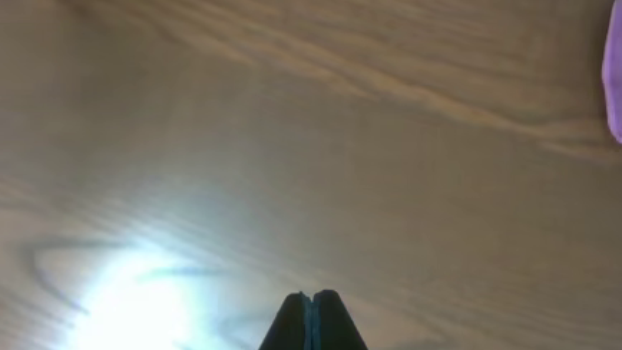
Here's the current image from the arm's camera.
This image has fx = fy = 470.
Is point (338,91) less than 20 centimetres from the camera? (yes/no)
no
Does the camera see point (592,320) at a greater distance than point (326,339)? (yes/no)
yes
How far apart are point (508,79) and point (592,320) in real space, point to point? Roughly is fine.
21 centimetres
Need depth of point (508,79) from the camera. Roughly is fine.
39 centimetres
